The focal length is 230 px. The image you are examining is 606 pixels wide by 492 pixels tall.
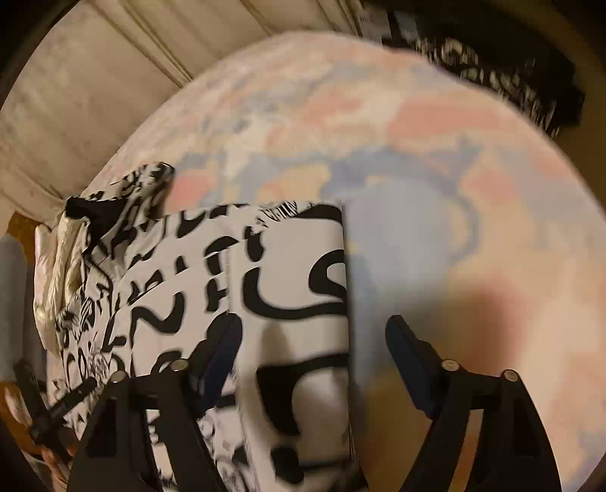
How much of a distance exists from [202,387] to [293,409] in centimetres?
6.7

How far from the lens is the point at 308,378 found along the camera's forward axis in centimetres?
11.4

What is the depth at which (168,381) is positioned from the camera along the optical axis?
0.191 ft

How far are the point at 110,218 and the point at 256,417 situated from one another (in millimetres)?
334

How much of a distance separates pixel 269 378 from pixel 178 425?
0.082 meters

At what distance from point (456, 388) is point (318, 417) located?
3.10 inches

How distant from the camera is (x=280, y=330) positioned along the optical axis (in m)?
0.126

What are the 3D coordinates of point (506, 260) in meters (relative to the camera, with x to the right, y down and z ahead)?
(0.128, 0.006, 0.109)

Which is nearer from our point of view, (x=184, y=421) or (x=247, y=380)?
(x=184, y=421)

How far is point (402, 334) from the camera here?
0.296ft

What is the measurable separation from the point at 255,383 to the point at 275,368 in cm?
1.7

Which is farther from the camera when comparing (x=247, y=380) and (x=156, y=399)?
(x=247, y=380)

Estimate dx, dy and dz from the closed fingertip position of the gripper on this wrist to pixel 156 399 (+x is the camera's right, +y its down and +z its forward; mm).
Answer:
(-51, 12, -77)

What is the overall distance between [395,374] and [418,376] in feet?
0.162

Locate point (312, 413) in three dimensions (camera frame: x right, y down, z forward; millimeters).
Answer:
(2, 89, 105)

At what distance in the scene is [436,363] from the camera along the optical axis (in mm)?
71

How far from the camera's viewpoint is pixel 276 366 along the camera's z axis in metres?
0.120

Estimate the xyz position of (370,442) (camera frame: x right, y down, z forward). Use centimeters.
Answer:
(3.7, 11.4, 9.9)

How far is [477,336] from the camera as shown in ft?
0.338

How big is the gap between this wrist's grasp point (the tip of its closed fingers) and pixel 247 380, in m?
0.056

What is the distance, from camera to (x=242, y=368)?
0.404 feet

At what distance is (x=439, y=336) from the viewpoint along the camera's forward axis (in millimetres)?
113

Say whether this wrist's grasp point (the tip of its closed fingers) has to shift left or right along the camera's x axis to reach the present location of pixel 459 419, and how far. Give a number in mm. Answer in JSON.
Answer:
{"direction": "right", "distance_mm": 43}
